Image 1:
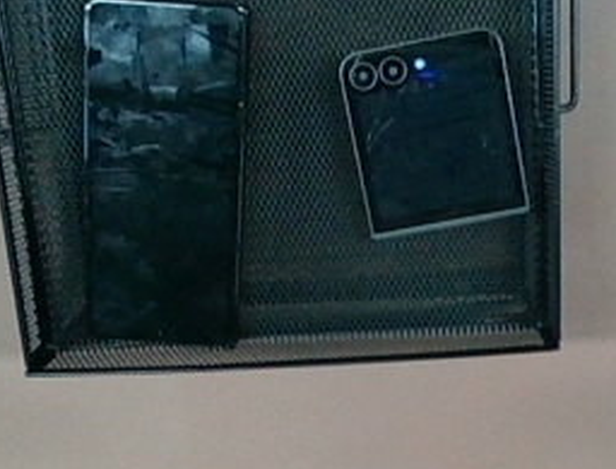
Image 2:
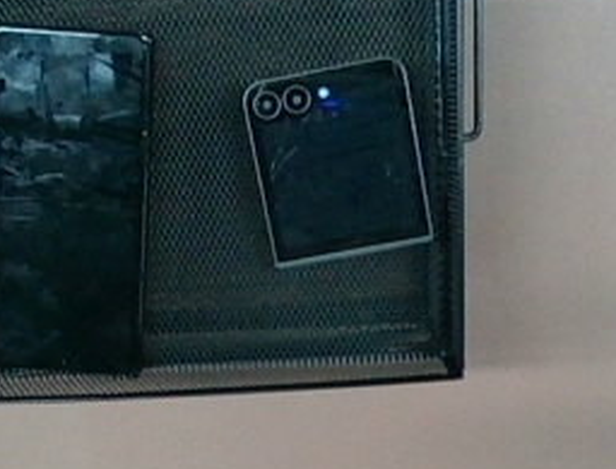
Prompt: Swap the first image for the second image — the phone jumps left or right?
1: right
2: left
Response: 2

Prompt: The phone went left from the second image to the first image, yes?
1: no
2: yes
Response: 1

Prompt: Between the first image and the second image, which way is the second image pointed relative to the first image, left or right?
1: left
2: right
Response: 2

